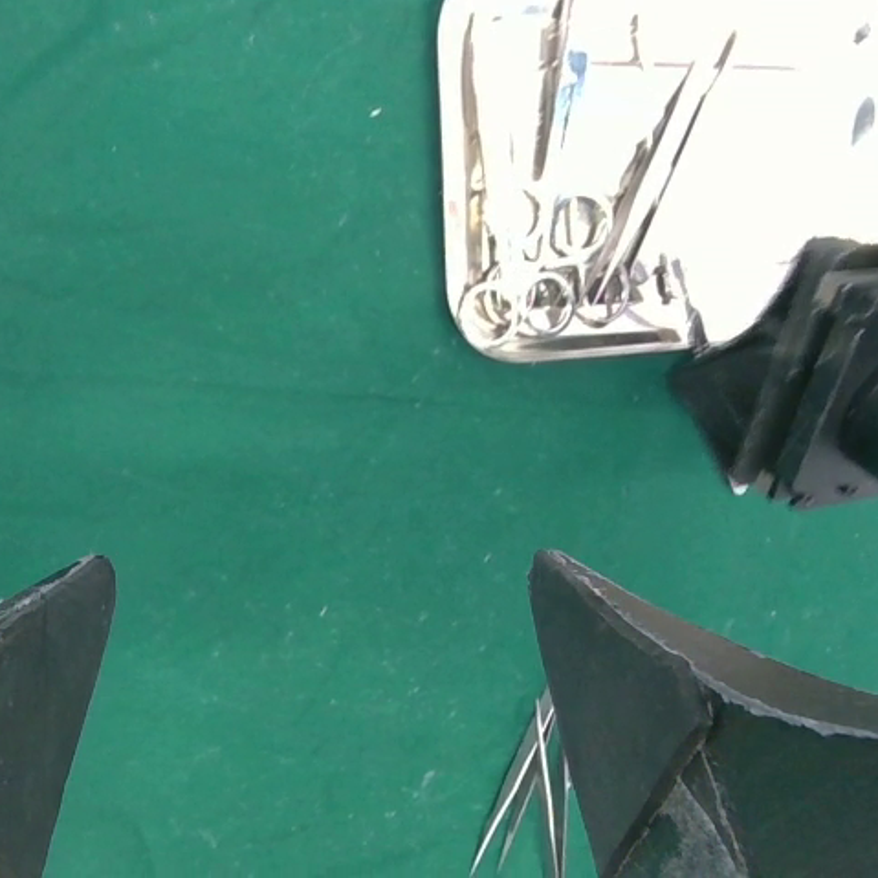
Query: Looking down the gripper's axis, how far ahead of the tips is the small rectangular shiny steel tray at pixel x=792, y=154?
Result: About 0.252 m.
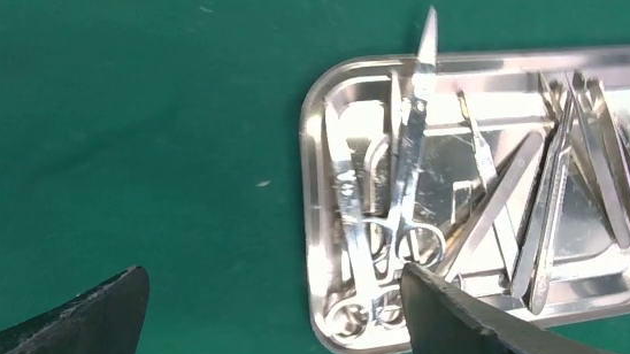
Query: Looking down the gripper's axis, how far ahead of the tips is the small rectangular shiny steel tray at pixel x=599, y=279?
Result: About 0.069 m.
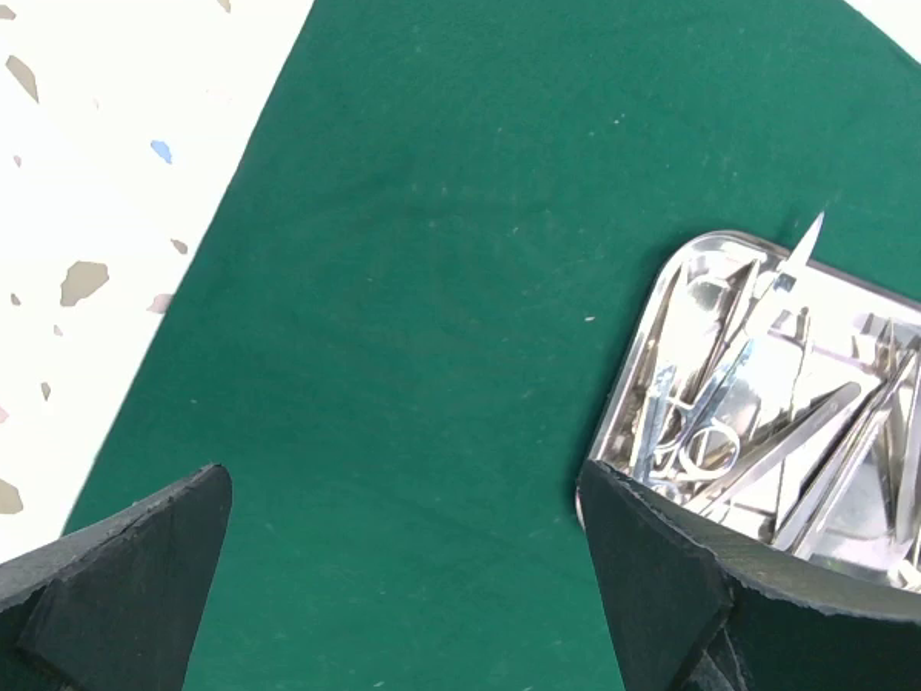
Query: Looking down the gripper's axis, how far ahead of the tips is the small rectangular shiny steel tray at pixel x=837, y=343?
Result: About 0.131 m.
